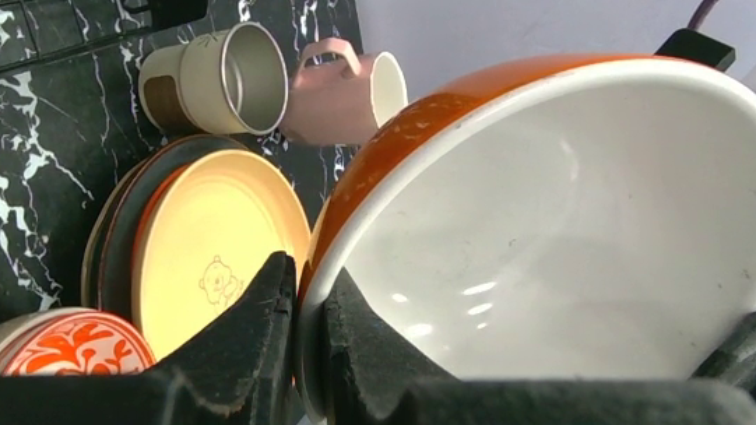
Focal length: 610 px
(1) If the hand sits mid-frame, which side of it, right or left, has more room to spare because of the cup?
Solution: Right.
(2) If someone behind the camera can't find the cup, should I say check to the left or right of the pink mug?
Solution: Left.
